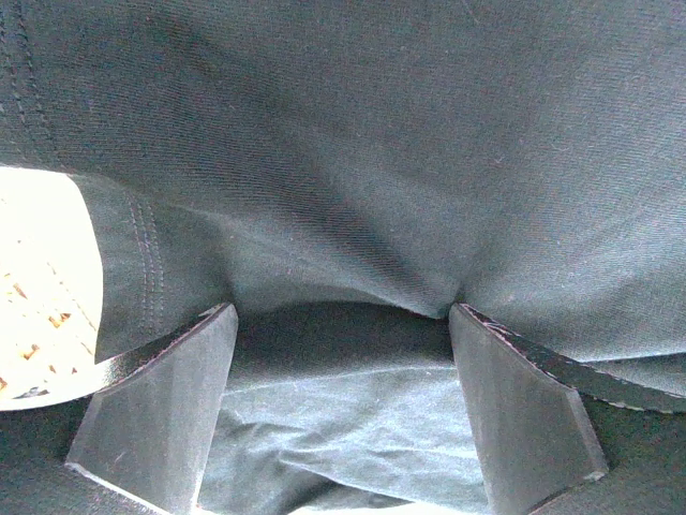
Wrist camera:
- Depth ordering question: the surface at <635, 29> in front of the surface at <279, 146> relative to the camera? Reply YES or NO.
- YES
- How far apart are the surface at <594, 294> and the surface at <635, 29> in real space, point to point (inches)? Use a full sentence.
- Taking depth into account, the surface at <594, 294> and the surface at <635, 29> are 3.1 inches apart.
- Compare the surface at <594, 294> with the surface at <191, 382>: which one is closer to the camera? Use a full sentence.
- The surface at <594, 294> and the surface at <191, 382> differ in depth, and the closer of them is the surface at <191, 382>.
